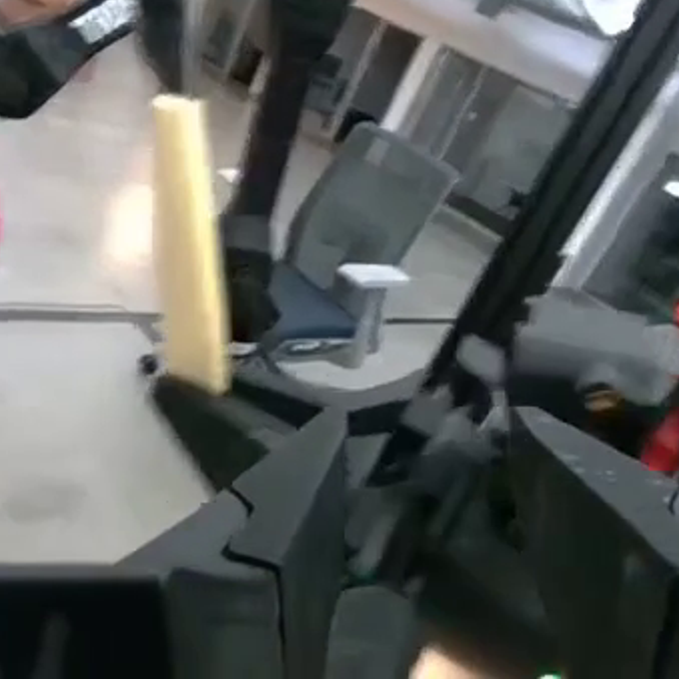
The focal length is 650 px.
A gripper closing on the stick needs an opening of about 1.8 centimetres.
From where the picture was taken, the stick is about 17.6 centimetres away.
